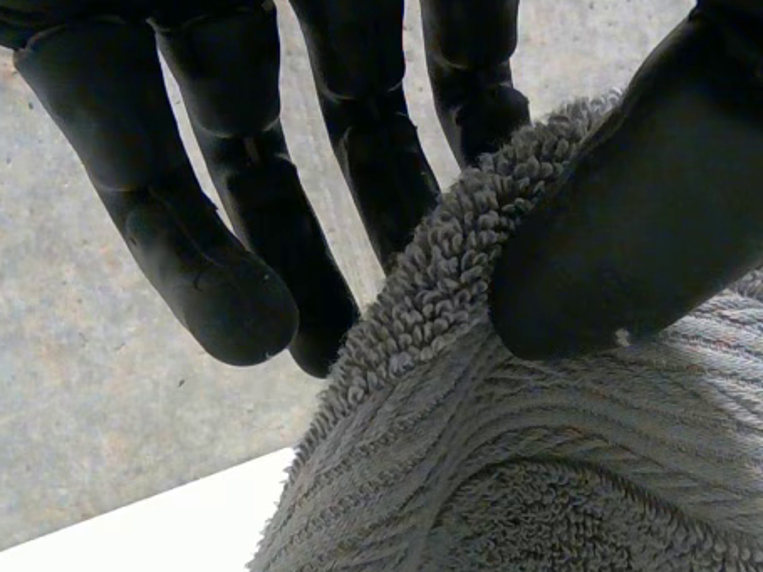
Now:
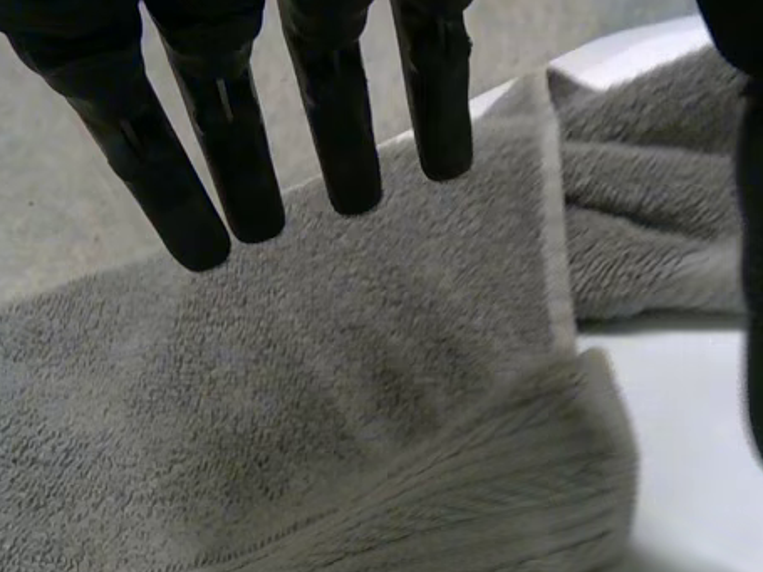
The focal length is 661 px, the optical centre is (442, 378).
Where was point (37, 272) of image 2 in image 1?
[300, 410]
